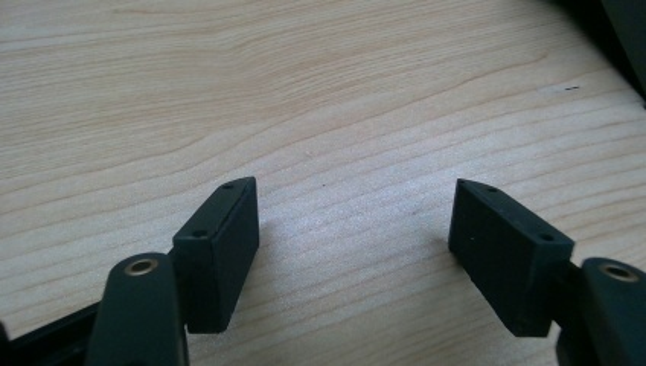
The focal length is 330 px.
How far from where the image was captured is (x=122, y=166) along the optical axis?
0.401ft

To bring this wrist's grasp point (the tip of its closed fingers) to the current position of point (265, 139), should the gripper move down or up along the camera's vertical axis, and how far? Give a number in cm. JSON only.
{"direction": "up", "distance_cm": 2.4}

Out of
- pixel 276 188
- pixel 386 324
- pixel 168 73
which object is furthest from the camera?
pixel 168 73

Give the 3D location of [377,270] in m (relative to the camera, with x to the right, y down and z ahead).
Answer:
(0.017, 0.027, 0.104)

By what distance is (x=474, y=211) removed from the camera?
8.3cm

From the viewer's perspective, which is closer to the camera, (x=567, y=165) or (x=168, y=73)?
(x=567, y=165)

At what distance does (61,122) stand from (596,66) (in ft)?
0.763

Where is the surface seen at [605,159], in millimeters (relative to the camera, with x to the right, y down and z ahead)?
(107, -9, 125)

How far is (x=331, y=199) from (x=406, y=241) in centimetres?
2.9

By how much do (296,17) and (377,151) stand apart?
0.089 m

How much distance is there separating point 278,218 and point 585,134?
125mm

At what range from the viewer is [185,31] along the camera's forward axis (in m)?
0.160

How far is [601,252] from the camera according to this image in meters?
0.107

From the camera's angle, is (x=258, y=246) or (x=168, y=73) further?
(x=168, y=73)

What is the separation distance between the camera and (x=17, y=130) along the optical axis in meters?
0.130

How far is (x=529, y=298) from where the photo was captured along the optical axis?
0.220ft

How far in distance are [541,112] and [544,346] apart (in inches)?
3.66

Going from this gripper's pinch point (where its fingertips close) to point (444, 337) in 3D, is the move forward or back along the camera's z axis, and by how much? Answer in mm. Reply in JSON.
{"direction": "back", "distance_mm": 20}

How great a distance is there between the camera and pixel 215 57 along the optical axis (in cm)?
15.2

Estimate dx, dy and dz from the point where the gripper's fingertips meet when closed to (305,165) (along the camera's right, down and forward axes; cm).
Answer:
(-1.6, -1.4, 0.9)

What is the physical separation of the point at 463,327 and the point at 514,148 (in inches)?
2.82

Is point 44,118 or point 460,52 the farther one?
point 460,52

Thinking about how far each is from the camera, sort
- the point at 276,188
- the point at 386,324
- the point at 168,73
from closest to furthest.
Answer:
the point at 386,324 < the point at 276,188 < the point at 168,73

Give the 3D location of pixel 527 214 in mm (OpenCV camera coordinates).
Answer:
(46, 7, 74)

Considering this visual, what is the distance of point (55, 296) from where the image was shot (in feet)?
0.325

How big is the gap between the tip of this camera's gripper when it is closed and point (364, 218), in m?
0.007

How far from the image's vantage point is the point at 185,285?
2.62 inches
